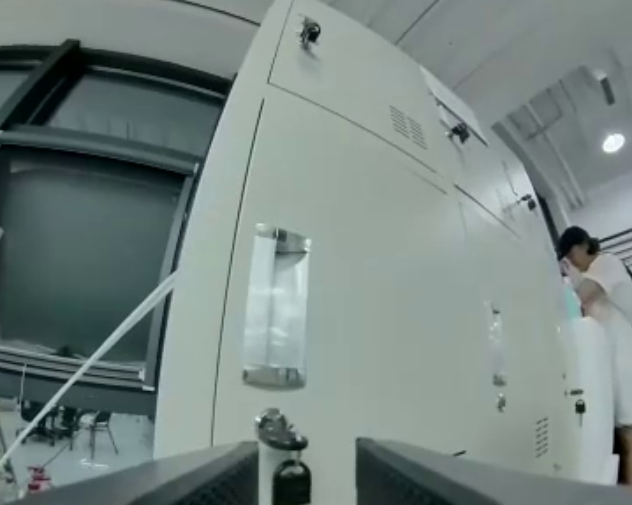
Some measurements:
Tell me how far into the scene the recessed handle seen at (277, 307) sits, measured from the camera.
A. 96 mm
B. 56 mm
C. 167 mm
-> C
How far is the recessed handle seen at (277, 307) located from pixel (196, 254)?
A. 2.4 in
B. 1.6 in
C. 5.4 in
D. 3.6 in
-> A
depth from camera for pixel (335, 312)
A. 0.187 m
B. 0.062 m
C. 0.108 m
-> A
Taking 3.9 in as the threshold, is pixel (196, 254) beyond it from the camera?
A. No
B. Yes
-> B
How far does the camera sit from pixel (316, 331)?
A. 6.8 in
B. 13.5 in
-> A
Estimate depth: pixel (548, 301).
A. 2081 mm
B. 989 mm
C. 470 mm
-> C
